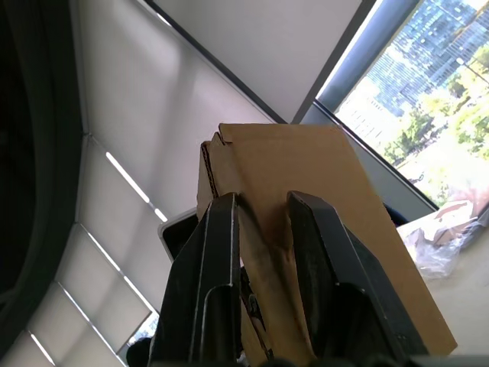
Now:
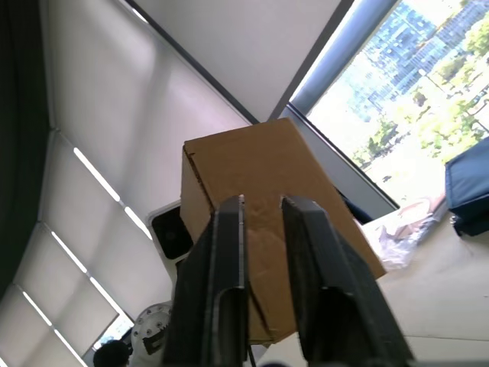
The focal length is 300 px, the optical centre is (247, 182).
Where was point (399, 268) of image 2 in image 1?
[439, 277]
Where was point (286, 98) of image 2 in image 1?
[313, 95]
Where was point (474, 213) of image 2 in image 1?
out of view
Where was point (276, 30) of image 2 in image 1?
[301, 25]
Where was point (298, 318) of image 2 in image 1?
on the gripper
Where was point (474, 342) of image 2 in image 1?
out of view
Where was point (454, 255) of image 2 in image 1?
out of view
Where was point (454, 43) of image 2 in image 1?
out of view
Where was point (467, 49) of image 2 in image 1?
out of view
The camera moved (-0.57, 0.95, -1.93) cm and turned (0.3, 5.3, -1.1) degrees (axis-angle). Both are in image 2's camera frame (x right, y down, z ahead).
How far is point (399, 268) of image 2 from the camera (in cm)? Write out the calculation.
Same point in image 1: (439, 277)
Lens distortion: small
Without the rotation = (439, 277) rotated by (-0.3, -5.3, 1.1) degrees = (401, 277)
Parallax in y = 277 - 268 = 9 px, too small to triangulate
Estimated depth: about 53.7 cm
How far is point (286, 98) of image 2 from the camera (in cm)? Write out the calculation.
Same point in image 1: (313, 95)
Lens distortion: small
Without the rotation = (313, 95) rotated by (-0.3, -5.3, 1.1) degrees = (286, 99)
Parallax in y = 99 - 98 = 1 px, too small to triangulate
Estimated depth: about 118.9 cm
